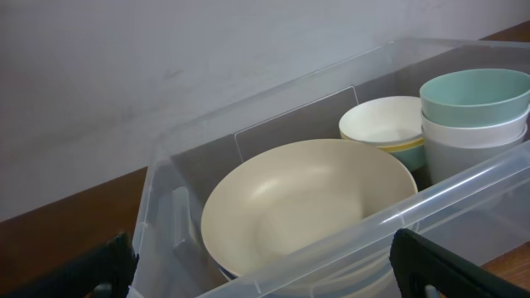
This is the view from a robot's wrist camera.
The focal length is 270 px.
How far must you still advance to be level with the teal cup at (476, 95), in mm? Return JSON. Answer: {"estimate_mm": 181}
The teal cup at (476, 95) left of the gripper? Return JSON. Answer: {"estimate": false}
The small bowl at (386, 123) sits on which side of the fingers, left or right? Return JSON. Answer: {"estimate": "right"}
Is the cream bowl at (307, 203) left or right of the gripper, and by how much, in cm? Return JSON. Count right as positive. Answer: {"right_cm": 4.9}
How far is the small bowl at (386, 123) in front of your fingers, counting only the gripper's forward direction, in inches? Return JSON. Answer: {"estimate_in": 11.9}
